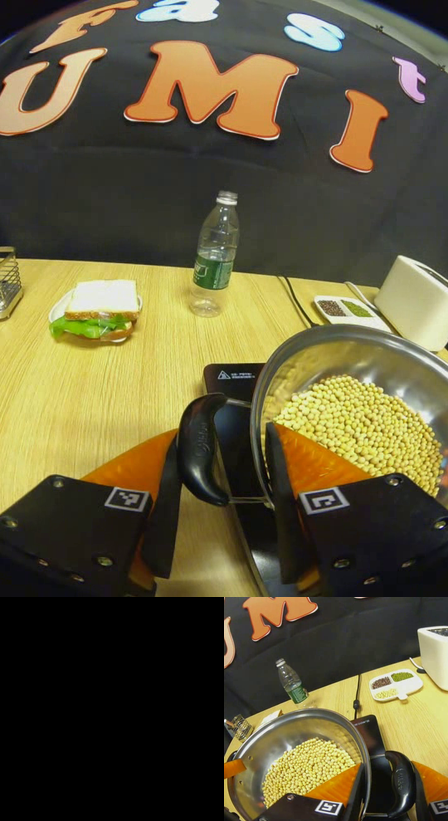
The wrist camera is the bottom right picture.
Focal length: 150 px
* **direct distance the cooktop located at (367, 731)–the pot located at (281, 742):** 18.0 cm
* **depth reading for the cooktop located at (367, 731):** 26.9 cm
* **real distance the spot at pixel (310, 754) to the spot at pixel (304, 622):** 61.3 cm
* **camera depth of the spot at pixel (301, 770):** 23.3 cm
* **distance the spot at pixel (365, 719) to the spot at pixel (283, 616):** 64.1 cm
* **depth reading for the spot at pixel (301, 616):** 53.9 cm
* **3D dist the spot at pixel (301, 616) to the spot at pixel (432, 741):** 71.3 cm
* **closest between the spot at pixel (283, 616) and the spot at pixel (365, 719):** the spot at pixel (365, 719)
